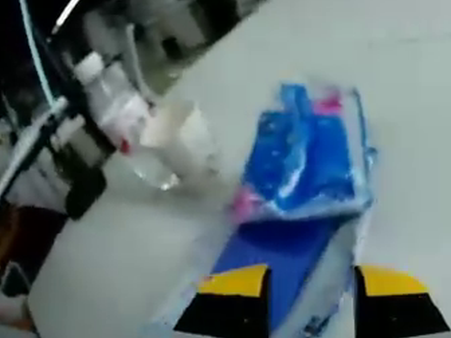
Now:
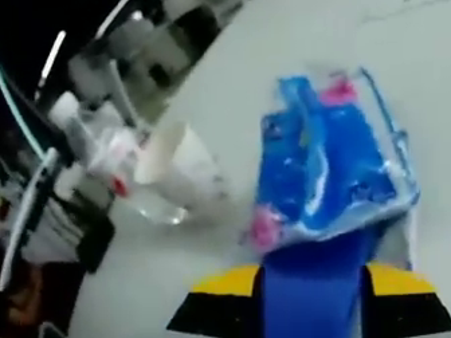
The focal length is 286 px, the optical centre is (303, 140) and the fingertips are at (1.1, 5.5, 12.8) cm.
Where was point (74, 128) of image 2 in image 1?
[93, 84]
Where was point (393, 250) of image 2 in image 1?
[344, 241]
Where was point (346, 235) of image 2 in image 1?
[307, 220]
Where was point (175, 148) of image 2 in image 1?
[182, 122]
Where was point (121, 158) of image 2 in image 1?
[132, 121]
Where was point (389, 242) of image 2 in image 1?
[342, 234]
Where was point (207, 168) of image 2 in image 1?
[206, 146]
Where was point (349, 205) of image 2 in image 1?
[314, 197]
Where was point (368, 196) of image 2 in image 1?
[333, 194]
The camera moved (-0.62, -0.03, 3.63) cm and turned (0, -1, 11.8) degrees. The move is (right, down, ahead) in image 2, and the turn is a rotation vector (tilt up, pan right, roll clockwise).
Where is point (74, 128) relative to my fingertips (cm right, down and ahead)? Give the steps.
Same point in image 1: (93, 84)
Lens distortion: too large to triangulate
Depth by eye ≈ 19.7 cm
Right of the camera ≈ -20.7 cm
Down from the camera ≈ -1.1 cm
Offset = (right, down, depth) - fingertips = (-20.7, -1.1, 19.7) - (1.1, 5.5, 12.8) = (-21.8, -6.6, 6.9) cm
Between the fingers? no
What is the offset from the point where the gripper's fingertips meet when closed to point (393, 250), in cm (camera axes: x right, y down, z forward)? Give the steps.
Same point in image 1: (344, 241)
Lens distortion: too large to triangulate
Depth by eye ≈ 14.1 cm
Right of the camera ≈ 4.9 cm
Down from the camera ≈ 6.0 cm
Offset = (right, down, depth) - fingertips = (4.9, 6.0, 14.1) - (1.1, 5.5, 12.8) = (3.8, 0.5, 1.3) cm
Between the fingers? maybe
